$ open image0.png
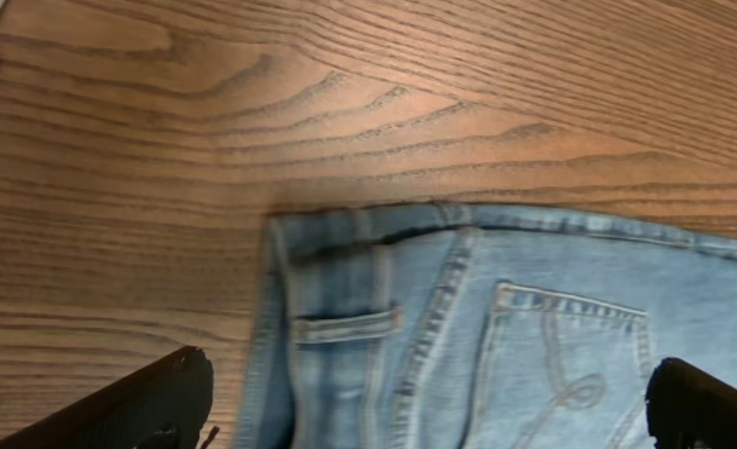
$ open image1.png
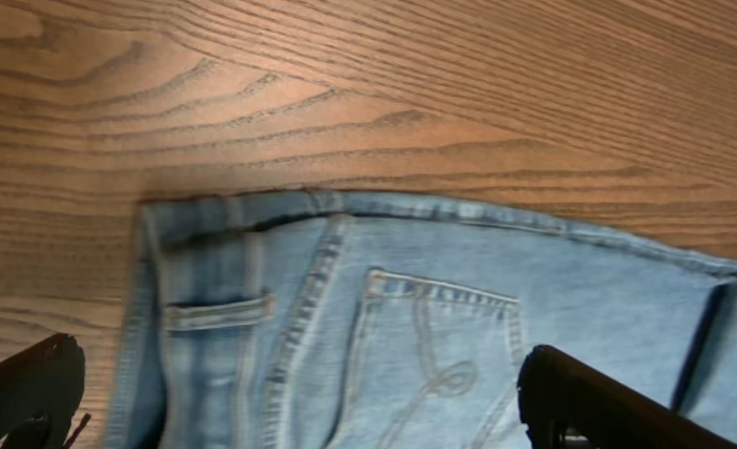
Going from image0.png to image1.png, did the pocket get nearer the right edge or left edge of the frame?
Left edge

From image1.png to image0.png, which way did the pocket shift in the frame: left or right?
Right

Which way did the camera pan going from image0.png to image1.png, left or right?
Right

